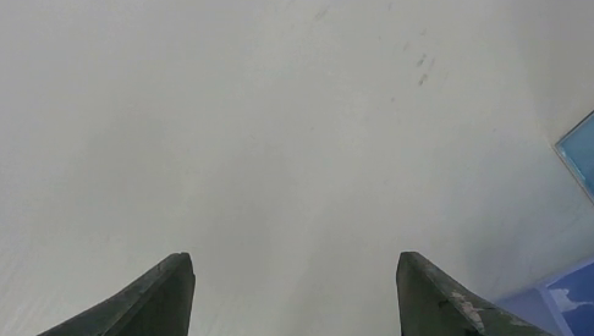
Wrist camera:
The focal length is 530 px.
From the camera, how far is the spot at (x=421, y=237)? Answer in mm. Looks like 330 millimetres.
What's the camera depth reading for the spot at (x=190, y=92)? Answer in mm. About 362 millimetres from the camera.
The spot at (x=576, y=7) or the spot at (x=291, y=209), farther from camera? It would be the spot at (x=576, y=7).
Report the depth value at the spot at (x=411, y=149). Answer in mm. Around 354 millimetres.
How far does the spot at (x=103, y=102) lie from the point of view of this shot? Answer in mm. About 356 millimetres from the camera.
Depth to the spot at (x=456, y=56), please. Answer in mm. I'd say 385 millimetres.
